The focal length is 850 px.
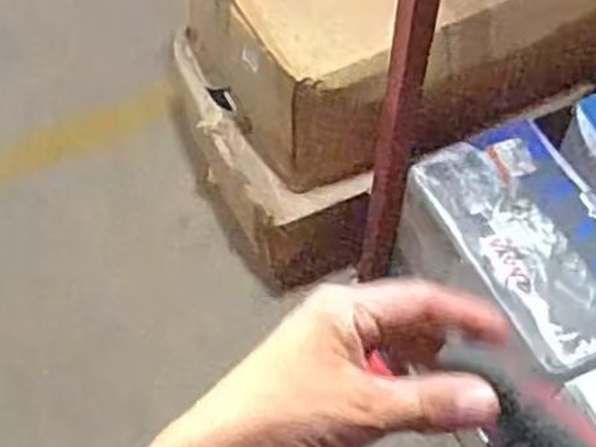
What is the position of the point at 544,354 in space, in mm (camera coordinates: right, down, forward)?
(347, 185, 1206)

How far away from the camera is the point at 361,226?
58.95 inches

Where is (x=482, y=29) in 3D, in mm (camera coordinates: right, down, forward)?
(278, -294, 1292)

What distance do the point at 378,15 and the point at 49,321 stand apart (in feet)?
3.257

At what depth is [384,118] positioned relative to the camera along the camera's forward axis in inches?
49.66

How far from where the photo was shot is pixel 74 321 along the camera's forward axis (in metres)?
1.890

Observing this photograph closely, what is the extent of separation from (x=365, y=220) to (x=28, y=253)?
84.6 cm

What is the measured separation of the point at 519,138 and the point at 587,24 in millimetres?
213

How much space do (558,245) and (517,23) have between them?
0.347 meters

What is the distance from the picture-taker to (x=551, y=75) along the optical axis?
1454 millimetres

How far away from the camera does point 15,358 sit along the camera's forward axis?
72.37 inches

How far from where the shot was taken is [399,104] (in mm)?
1211

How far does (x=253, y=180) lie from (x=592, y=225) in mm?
573

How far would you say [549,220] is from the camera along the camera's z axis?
4.400 ft

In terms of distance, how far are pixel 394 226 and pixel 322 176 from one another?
6.07 inches

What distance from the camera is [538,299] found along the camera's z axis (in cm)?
125.1

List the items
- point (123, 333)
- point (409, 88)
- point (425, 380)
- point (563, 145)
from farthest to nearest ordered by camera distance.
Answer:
point (123, 333) > point (563, 145) > point (409, 88) > point (425, 380)

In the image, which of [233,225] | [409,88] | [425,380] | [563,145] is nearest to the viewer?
[425,380]

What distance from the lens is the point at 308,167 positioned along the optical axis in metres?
1.388

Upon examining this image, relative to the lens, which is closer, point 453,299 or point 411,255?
point 453,299

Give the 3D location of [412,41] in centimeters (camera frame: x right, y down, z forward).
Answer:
(14.8, -23.5, 110.1)

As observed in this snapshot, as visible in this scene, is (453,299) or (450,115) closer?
(453,299)

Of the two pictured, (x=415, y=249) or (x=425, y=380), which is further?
(x=415, y=249)
